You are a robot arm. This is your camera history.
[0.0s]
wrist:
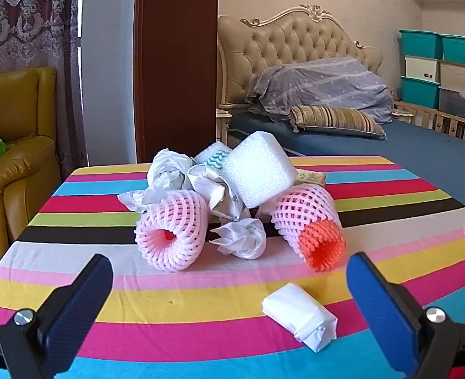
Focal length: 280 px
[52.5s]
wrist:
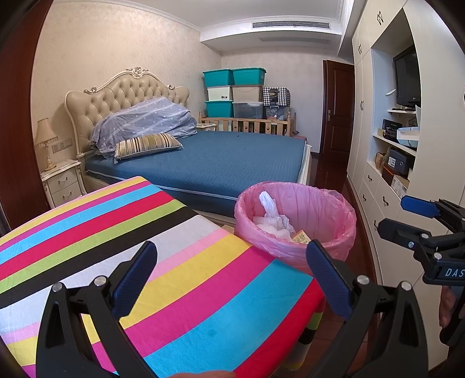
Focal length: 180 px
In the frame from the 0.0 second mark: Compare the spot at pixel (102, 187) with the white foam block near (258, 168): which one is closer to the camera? The white foam block near (258, 168)
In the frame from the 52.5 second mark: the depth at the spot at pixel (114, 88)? Approx. 1.509 m
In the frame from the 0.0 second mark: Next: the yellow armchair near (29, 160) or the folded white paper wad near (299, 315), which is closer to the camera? The folded white paper wad
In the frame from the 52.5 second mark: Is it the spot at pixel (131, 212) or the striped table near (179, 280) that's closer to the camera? The striped table near (179, 280)
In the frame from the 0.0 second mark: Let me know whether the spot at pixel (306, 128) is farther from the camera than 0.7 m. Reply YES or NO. YES
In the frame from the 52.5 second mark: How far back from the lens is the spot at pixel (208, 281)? Approx. 0.202 m
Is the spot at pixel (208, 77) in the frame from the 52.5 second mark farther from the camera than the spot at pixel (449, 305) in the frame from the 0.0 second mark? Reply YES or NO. YES
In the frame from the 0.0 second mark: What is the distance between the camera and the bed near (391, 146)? Approx. 1.328 m
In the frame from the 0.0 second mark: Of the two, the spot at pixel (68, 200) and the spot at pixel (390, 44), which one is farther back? The spot at pixel (390, 44)
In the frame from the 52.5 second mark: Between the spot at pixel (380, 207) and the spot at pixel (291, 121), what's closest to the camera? The spot at pixel (380, 207)
